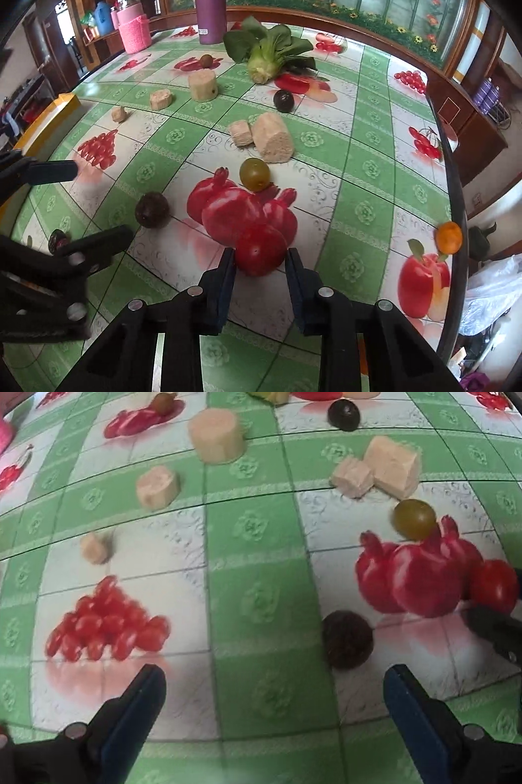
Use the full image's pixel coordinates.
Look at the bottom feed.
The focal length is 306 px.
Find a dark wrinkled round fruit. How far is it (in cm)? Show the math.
Position in the image: (348, 640)
Edges: (348, 610), (348, 671)
Apparent size = 671 - 610 = 61 px
True size ≈ 2.9 cm
Depth = focal length * true size / apparent size = 306 * 2.9 / 61 = 14.5 cm
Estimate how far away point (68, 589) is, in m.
0.17
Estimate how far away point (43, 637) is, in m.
0.16
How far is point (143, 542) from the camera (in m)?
0.18
